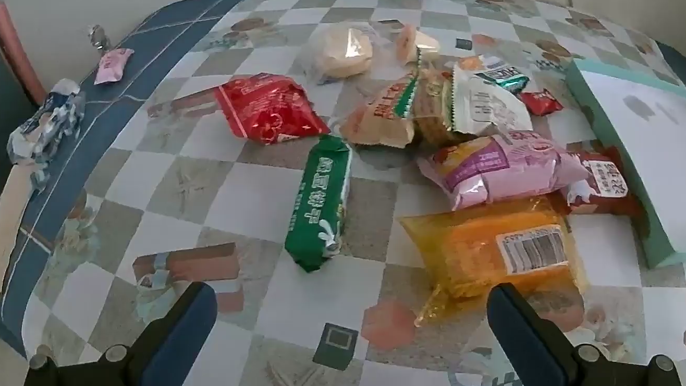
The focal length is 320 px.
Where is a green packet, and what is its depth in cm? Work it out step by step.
Pixel: (315, 229)
Edges: (296, 197), (345, 209)
Size in pixels = sqrt((345 - 296)^2 + (209 - 197)^2) = 50 px
Actual size ≈ 2.7 cm
Depth = focal length * actual size / size in pixels = 320 * 2.7 / 50 = 17.3 cm
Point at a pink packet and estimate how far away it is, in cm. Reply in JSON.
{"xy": [486, 170], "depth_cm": 17.3}
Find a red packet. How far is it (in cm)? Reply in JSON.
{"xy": [266, 108], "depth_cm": 23.2}
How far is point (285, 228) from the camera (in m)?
0.213
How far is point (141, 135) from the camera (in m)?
0.291
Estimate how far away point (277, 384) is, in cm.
15.4
